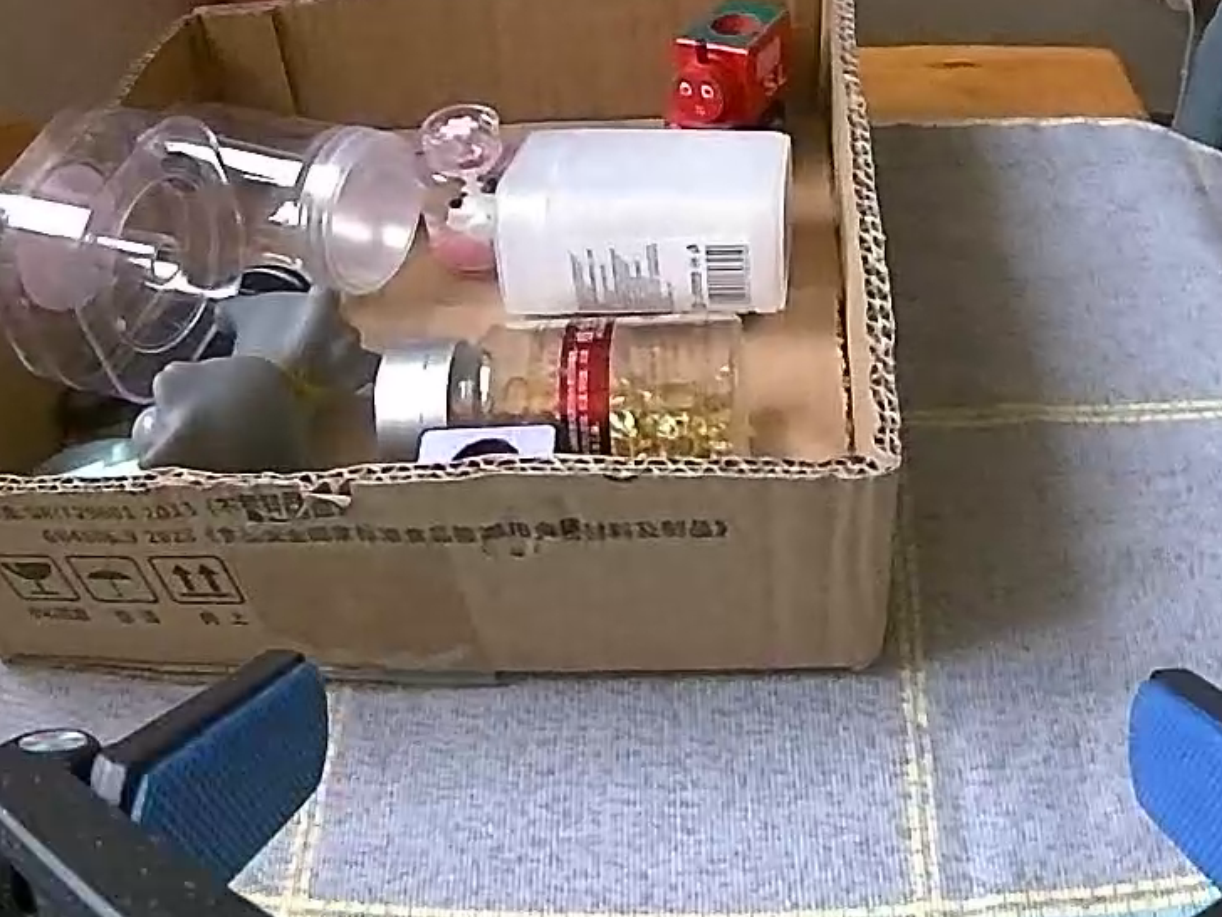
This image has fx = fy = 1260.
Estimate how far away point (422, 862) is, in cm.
27.6
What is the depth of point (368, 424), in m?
0.343
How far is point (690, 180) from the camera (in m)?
0.360
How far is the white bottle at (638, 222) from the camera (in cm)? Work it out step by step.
Actual span ~ 8.4 cm
Edges: (494, 222), (784, 222)
Apparent span = 784 - 494 = 290 px
Distance = focal length * actual span / apparent span = 1260 * 8.4 / 290 = 36.5 cm
